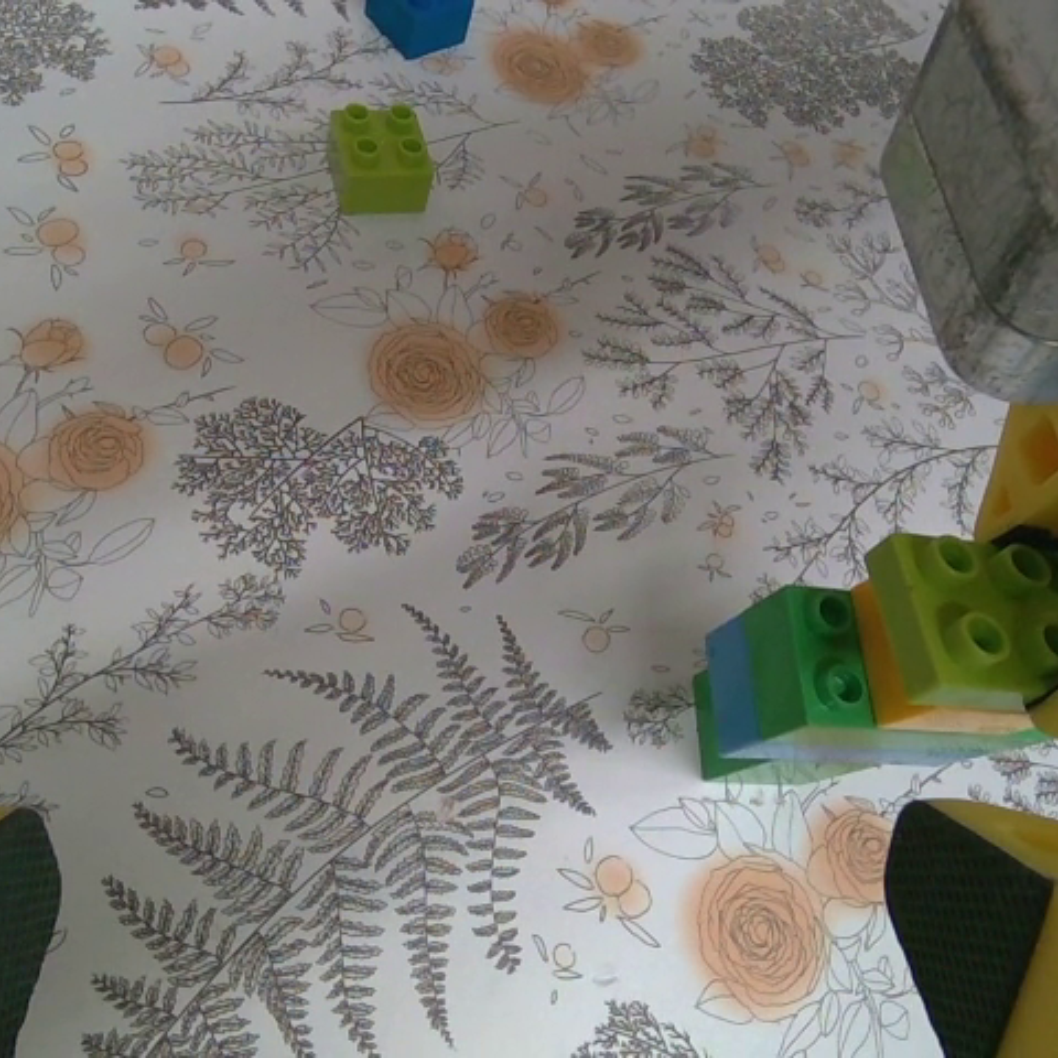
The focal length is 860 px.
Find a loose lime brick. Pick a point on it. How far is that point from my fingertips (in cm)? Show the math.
Where the fingertips would meet: pixel (469, 844), depth ≈ 9.4 cm
Loose lime brick: pixel (382, 159), depth ≈ 29.8 cm
Ahead = object depth - fingertip depth = 29.8 - 9.4 = 20.4 cm
Right of the fingertips ≈ -2.6 cm
Down from the fingertips ≈ -16.4 cm
Distance = √(ahead² + right² + down²) = √(20.4² + (-2.6)² + (-16.4)²) = 26.3 cm
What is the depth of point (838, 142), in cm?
39.1
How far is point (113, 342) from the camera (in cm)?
26.7
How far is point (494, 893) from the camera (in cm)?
22.3
